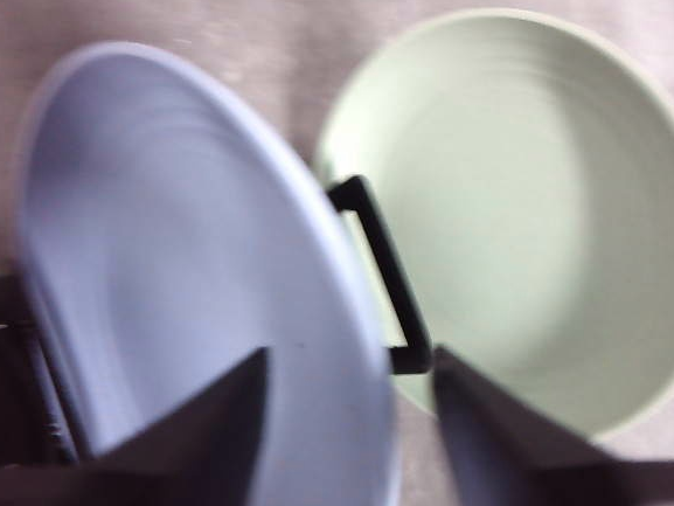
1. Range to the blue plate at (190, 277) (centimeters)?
Approx. 18.6 centimeters
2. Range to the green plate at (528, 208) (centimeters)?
Approx. 25.2 centimeters
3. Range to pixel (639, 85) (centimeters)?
Approx. 19.6 centimeters
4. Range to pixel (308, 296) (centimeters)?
Approx. 14.6 centimeters
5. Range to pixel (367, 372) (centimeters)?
Approx. 12.7 centimeters
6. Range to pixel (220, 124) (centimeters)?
Approx. 15.3 centimeters
